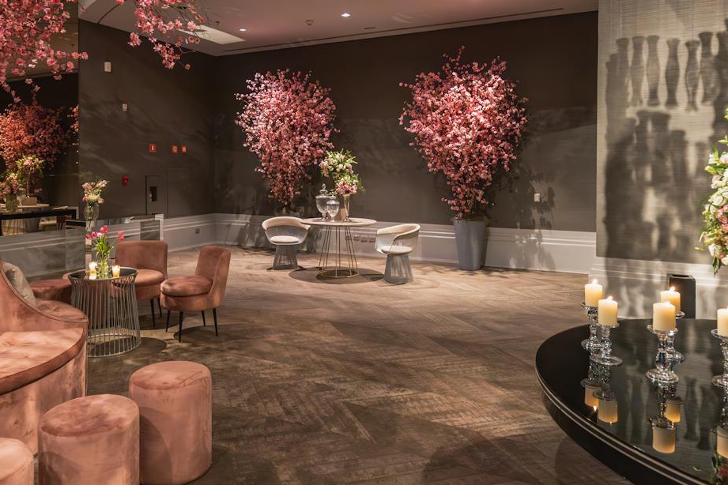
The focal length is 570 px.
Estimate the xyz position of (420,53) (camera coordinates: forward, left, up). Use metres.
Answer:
(9.09, -0.87, 3.06)

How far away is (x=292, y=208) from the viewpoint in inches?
390

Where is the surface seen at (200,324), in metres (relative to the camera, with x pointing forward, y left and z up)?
(5.48, 1.59, -0.77)

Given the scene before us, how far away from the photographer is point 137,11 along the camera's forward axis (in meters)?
2.82

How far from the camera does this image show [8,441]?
2105 millimetres

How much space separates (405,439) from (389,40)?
7.41 metres

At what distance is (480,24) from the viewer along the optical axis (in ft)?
28.4

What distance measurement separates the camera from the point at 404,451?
10.4 ft

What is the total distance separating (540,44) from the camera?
332 inches

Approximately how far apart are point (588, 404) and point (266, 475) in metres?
1.59

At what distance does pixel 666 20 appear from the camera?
4960 mm

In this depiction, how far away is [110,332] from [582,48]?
23.5 feet

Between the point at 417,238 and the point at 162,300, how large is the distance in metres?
4.95

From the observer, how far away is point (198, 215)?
10312 millimetres

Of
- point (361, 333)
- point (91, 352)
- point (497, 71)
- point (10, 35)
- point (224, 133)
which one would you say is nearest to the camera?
point (10, 35)

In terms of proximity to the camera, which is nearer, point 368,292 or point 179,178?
point 368,292

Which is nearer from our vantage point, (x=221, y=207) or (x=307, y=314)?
(x=307, y=314)

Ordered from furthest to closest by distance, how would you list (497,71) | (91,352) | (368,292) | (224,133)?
1. (224,133)
2. (497,71)
3. (368,292)
4. (91,352)

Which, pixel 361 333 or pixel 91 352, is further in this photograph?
pixel 361 333

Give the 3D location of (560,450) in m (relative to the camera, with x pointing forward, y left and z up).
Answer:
(3.25, -0.99, -1.06)

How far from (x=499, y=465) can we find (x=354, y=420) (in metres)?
0.85

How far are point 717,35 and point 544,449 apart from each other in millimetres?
3704

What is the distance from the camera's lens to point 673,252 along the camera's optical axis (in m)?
5.14
